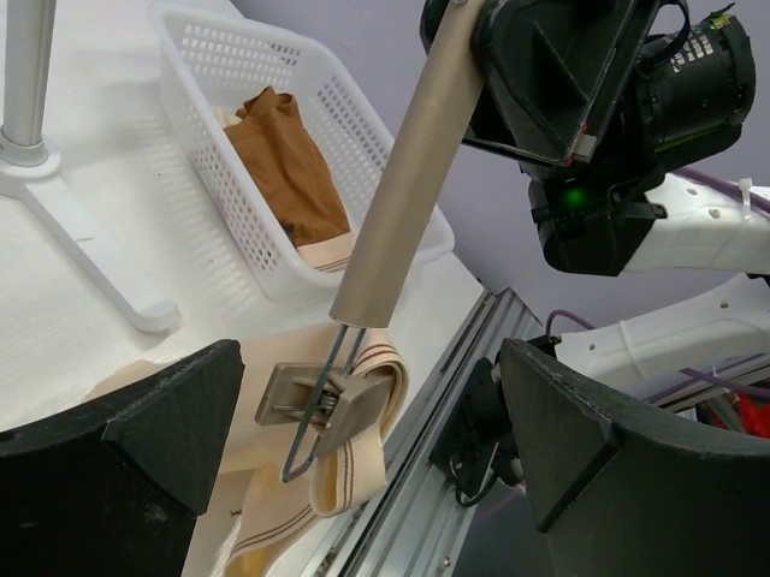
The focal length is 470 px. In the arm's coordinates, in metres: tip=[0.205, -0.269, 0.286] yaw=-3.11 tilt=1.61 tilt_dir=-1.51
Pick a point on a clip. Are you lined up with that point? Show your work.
Clip: at (315, 403)
Going straight down, the gripper lands at: (359, 355)
Offset right in the image ~ -0.006 m
Offset up in the image ~ -0.013 m
Image right, in the arm's axes = (cos(yaw), sin(yaw)) = (cos(-3.11), sin(-3.11)) = (-1.000, -0.032)
Image up, in the arm's axes = (-sin(yaw), cos(yaw)) = (0.032, -1.000)
Move = offset right * image right + offset up * image up = -0.006 * (-1.000, -0.032) + (-0.013) * (0.032, -1.000) = (0.006, 0.013) m
New position = tip + move = (0.205, -0.269) + (0.006, 0.013) = (0.211, -0.256) m
Distance to move = sqrt(0.006**2 + 0.013**2) = 0.014 m
Lined up (within 0.02 m)? 0.014 < 0.02, so yes
